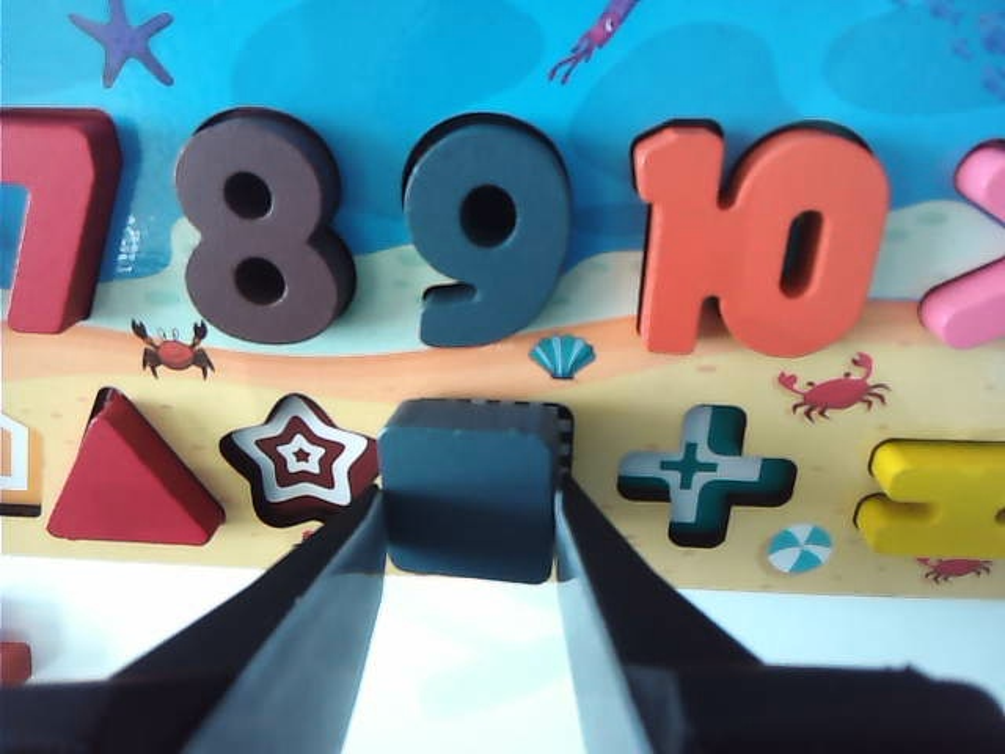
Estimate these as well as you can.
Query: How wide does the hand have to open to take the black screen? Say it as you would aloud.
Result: No black screen in view.
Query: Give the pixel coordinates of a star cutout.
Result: (300, 456)
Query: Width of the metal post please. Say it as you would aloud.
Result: Metal post not found.
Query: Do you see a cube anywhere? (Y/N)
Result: Y.
